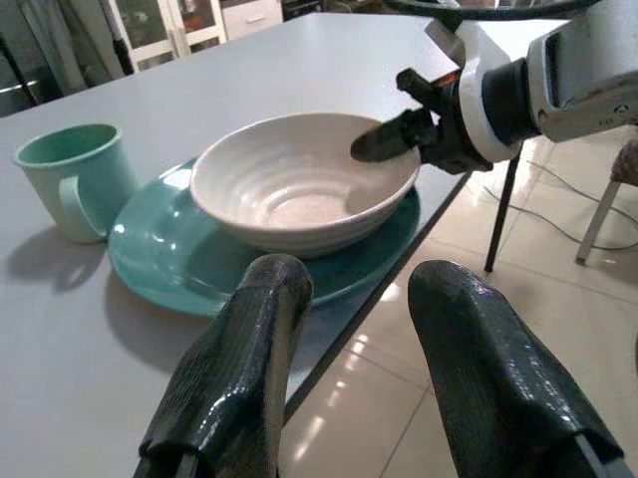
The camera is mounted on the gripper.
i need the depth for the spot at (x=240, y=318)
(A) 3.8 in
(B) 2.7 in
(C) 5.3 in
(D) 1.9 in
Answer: B
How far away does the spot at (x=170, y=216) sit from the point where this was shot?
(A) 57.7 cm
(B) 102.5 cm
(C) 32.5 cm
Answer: C
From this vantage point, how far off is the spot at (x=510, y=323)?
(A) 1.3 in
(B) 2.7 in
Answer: B
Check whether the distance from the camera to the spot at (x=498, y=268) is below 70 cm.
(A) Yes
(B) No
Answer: B
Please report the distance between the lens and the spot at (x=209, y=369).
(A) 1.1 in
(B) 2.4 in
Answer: B
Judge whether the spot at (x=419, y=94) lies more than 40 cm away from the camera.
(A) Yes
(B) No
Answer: B
